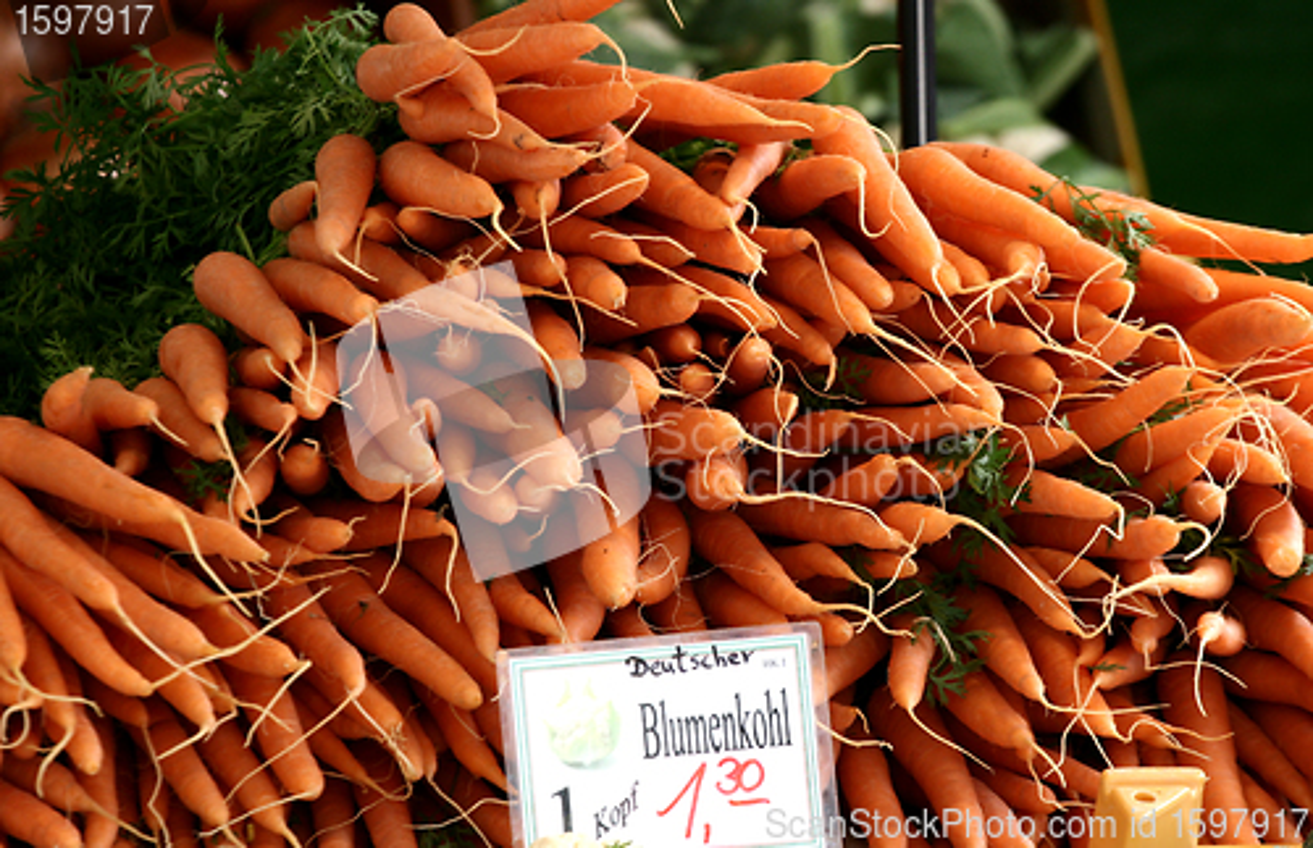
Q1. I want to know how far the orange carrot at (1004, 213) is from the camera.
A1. The orange carrot at (1004, 213) sits about 85.9 cm away.

